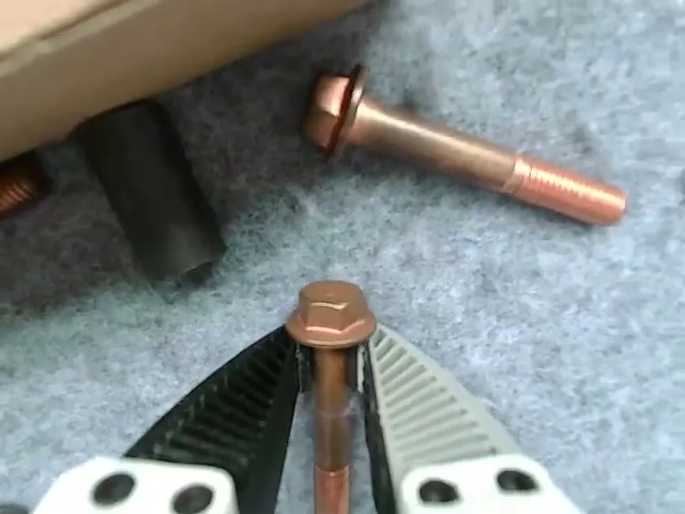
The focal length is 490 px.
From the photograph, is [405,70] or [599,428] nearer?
[405,70]

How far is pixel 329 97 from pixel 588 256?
0.070m

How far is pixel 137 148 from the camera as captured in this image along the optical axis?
8.6 centimetres

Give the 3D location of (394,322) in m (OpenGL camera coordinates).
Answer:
(0.014, -0.017, -0.113)

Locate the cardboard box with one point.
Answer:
[127,47]

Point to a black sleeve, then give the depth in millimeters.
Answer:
(150,203), 87 millimeters

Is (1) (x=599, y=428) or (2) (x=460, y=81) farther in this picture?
(1) (x=599, y=428)

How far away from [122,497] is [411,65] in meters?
0.090

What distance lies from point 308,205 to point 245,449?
0.049m

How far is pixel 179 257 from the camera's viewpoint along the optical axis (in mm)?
90

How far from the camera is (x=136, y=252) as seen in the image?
9.1 cm

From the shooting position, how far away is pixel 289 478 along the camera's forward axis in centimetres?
12.5

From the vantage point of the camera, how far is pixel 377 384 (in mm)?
97

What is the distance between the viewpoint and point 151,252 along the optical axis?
0.090 meters

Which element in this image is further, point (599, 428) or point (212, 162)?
point (599, 428)

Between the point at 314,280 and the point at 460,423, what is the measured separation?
1.68 inches

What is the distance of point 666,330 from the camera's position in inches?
4.71

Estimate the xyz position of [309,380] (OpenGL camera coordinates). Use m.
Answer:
(-0.006, -0.031, -0.115)

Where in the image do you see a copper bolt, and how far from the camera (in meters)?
[331,320], 0.104 meters

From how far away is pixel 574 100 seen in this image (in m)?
0.101

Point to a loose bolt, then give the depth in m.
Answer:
[460,150], 0.095 m
